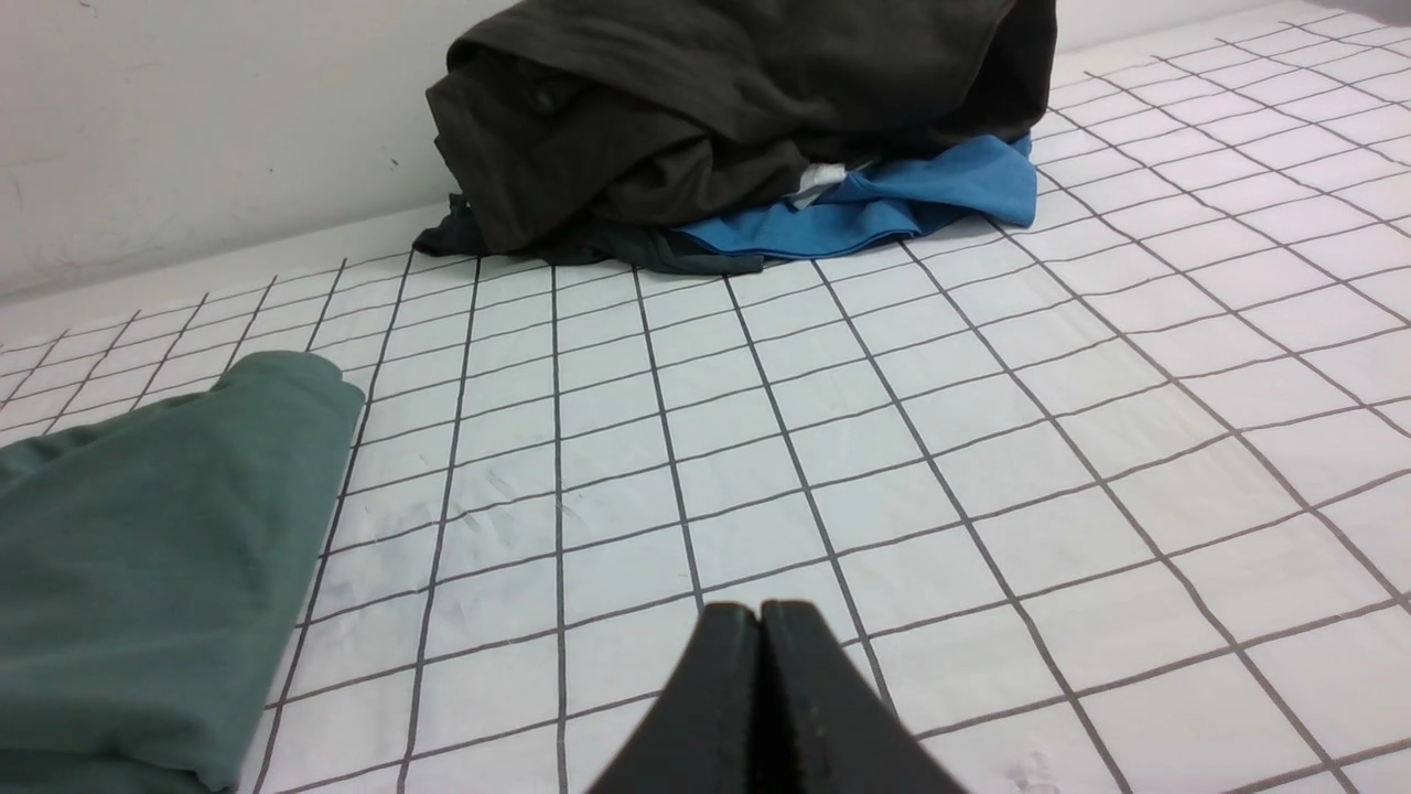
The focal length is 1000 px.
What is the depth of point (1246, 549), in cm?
30.7
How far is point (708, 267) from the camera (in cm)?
55.1
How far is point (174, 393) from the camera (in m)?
0.56
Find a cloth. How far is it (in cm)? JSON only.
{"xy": [898, 200], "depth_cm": 53.5}
